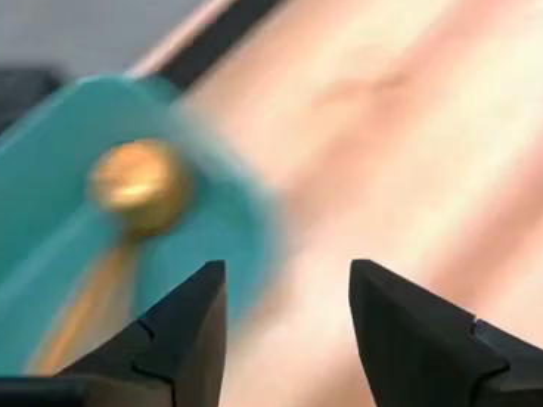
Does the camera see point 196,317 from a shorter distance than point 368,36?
yes
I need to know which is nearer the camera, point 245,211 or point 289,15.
point 245,211
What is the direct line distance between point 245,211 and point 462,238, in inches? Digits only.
5.0
